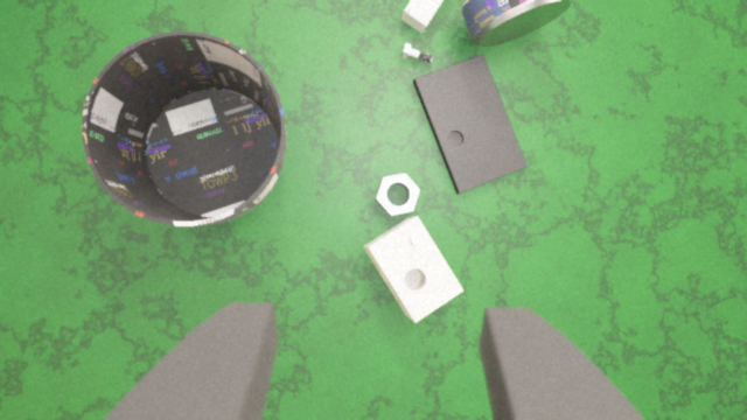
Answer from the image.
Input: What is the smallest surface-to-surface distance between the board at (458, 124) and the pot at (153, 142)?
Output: About 4.9 in
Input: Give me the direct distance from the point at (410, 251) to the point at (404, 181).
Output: About 2.5 in
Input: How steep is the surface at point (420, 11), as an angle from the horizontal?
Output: About 1 degree
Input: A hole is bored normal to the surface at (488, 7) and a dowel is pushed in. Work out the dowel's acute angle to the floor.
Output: About 34 degrees
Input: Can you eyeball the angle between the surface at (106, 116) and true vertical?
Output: About 2 degrees
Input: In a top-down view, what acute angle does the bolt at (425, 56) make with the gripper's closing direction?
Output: About 16 degrees
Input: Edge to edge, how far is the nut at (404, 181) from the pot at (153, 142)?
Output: About 3.2 in
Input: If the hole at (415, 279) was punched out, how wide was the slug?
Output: About 0.7 in
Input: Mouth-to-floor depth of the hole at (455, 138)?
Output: About 0.2 in
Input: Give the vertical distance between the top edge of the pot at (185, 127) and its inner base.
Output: About 3.9 in
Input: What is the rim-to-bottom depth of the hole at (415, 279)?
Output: About 0.9 in
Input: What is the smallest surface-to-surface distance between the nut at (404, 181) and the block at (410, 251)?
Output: About 0.2 in
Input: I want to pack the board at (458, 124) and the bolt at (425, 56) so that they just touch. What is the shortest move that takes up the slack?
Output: About 0.3 in
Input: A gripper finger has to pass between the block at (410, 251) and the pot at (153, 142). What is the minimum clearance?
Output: About 3.4 in
